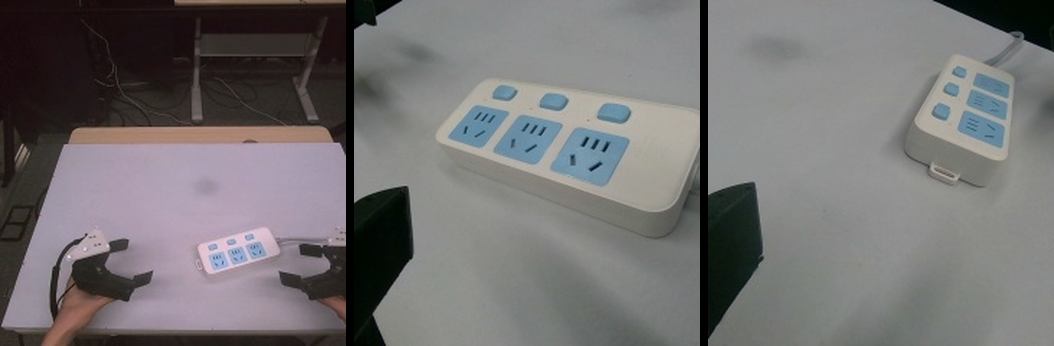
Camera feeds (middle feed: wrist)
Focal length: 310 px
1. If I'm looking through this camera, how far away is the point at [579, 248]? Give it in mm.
about 172 mm
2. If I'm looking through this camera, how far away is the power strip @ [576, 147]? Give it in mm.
about 177 mm
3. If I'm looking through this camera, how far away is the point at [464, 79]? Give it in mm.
about 315 mm
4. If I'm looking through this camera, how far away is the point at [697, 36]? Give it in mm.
about 245 mm
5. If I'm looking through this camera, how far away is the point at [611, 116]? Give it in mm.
about 181 mm
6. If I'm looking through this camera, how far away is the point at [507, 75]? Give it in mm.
about 295 mm
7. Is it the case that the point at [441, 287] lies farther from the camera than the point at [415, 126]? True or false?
false
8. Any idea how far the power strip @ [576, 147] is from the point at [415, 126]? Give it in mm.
about 179 mm
